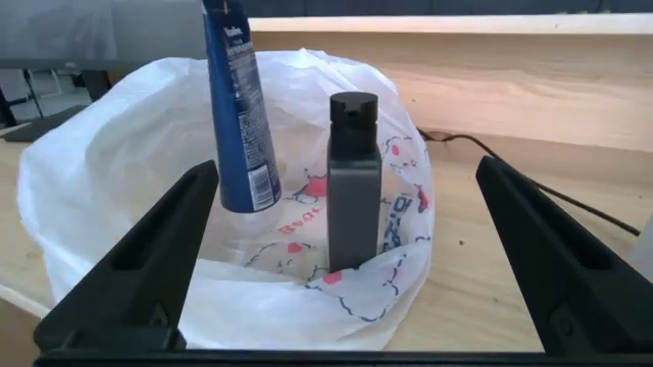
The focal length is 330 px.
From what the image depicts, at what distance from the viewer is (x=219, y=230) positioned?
30.9cm

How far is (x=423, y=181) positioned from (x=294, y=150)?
169 mm

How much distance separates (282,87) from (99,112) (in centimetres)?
19.0

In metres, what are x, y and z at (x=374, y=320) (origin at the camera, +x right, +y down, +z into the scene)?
(0.031, 0.087, 0.212)

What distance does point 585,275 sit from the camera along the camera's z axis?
2.85 inches

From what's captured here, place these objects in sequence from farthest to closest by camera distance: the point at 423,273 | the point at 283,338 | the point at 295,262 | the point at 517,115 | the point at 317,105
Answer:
the point at 517,115 → the point at 317,105 → the point at 295,262 → the point at 423,273 → the point at 283,338

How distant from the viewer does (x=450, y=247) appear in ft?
0.978

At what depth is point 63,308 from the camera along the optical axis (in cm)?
6.4

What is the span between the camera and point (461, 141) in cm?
50.6

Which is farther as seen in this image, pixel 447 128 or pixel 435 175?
pixel 447 128

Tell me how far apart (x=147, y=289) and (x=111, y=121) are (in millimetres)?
182

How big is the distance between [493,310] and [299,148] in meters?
0.256

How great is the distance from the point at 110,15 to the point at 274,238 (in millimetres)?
475

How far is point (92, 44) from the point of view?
21.31 inches

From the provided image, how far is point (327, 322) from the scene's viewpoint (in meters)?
0.206

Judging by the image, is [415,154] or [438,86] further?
[438,86]

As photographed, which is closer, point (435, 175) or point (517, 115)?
point (435, 175)

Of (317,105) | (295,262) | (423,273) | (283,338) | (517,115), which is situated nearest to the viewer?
(283,338)

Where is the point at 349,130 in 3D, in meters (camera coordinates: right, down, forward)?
(0.015, -0.033, 0.212)

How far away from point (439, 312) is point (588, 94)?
43.0 centimetres

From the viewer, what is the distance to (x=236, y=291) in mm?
215

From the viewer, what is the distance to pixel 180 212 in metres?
0.091

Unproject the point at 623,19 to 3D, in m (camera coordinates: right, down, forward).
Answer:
(0.325, -0.178, 0.364)
